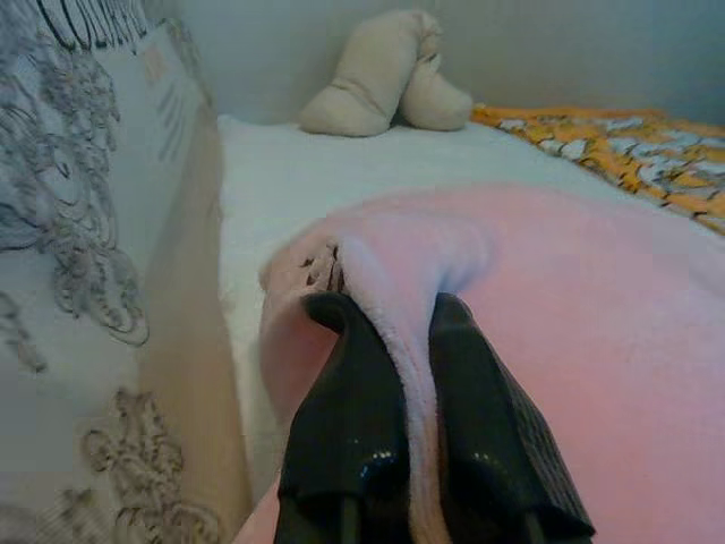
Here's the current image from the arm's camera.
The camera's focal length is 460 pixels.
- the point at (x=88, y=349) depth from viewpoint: 0.26 meters
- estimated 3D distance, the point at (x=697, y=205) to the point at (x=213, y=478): 0.91 meters
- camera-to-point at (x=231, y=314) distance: 0.48 meters
